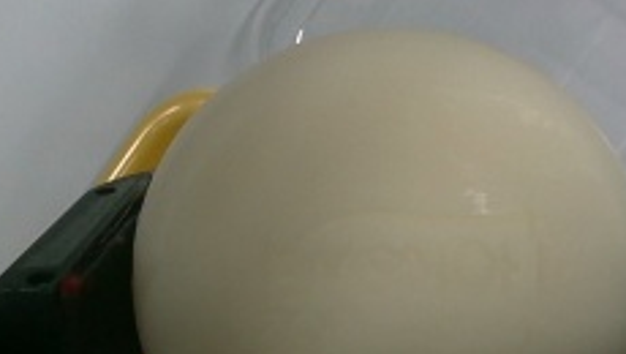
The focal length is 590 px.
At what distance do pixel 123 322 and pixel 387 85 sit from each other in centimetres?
4.7

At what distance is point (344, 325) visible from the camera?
0.068 metres

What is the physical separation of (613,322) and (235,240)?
49mm

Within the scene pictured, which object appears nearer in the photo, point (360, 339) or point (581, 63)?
point (360, 339)

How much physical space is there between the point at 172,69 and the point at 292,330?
14.0cm

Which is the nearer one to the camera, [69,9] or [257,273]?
[257,273]

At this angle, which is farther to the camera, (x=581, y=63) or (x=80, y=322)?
(x=581, y=63)

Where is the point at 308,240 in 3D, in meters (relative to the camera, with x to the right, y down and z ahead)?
(0.000, 0.007, 0.068)

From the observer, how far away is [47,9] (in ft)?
0.644

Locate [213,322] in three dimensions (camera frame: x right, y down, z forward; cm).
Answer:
(-1.2, 1.8, 7.2)

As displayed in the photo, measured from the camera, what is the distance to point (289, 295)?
68 millimetres

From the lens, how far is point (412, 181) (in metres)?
0.067

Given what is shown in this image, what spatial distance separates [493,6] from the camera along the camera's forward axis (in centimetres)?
17.7

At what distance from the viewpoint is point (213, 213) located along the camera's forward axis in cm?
7.2

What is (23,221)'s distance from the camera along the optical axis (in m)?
0.200

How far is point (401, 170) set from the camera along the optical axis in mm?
68

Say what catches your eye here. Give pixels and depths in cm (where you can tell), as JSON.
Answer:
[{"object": "lid", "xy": [581, 17], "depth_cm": 17.4}, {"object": "cream egg-shaped ball", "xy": [393, 276], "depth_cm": 6.7}, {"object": "container", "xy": [148, 159]}]
